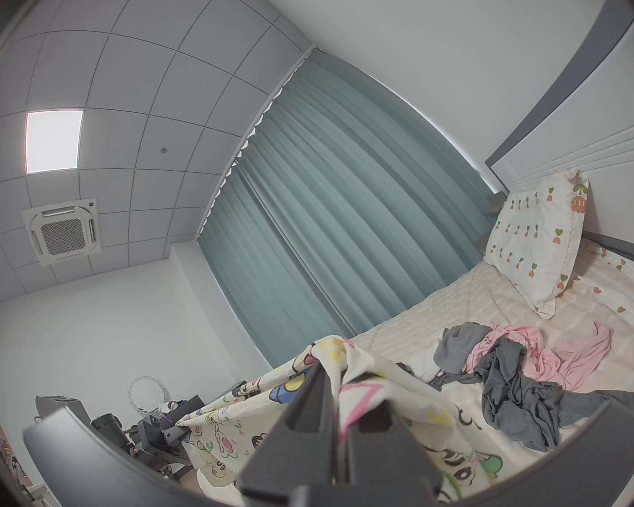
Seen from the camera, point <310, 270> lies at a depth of 1.99 m.
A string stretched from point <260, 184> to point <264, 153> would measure 0.37 m.
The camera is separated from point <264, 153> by 2.08 m.
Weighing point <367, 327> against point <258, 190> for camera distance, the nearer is point <367, 327>.
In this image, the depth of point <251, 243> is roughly 2.41 m.
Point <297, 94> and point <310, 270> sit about 1.88 m from each other.
